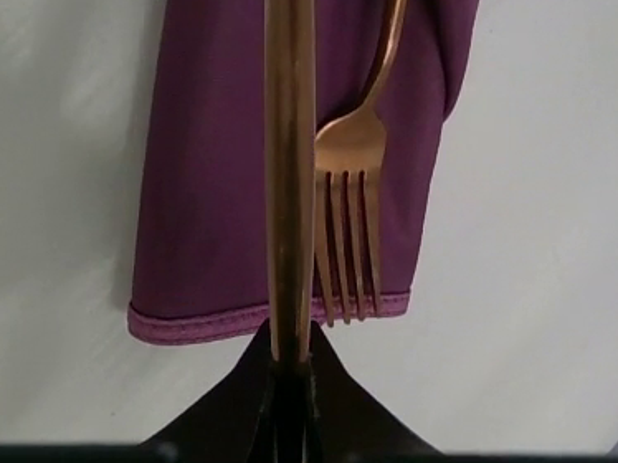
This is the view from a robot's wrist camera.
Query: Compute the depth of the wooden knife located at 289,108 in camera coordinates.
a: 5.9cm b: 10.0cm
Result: b: 10.0cm
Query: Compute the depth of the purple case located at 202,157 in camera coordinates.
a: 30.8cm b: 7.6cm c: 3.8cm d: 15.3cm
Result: d: 15.3cm
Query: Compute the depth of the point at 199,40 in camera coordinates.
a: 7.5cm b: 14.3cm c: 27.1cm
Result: b: 14.3cm
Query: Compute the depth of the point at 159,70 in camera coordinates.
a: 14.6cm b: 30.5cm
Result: a: 14.6cm
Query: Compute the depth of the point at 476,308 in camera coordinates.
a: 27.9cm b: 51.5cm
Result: a: 27.9cm
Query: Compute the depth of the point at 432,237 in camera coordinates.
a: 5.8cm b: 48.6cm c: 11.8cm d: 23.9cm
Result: d: 23.9cm
